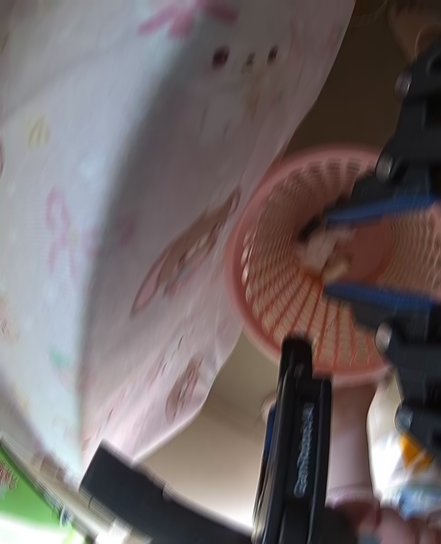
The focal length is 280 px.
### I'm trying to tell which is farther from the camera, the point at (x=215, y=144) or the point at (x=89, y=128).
The point at (x=215, y=144).

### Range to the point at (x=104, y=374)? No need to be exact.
About 5 inches.

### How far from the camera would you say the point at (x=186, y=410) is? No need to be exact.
About 14 inches.

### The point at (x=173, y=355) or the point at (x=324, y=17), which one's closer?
The point at (x=324, y=17).

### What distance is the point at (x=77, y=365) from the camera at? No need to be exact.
About 4 inches.

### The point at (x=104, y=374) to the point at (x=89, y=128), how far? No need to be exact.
About 4 inches.

